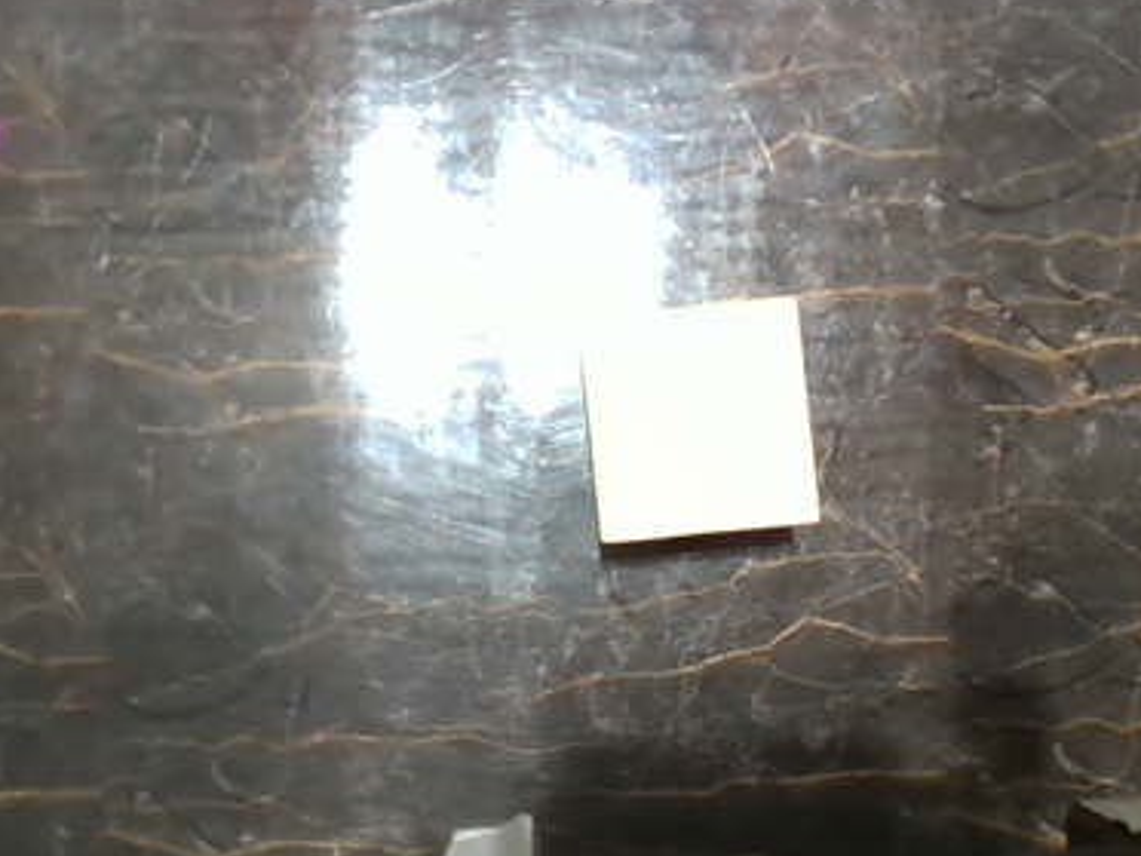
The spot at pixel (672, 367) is 0.055 m above the work surface.
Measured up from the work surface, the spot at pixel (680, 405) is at 0.055 m.
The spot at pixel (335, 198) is 0.000 m above the work surface.
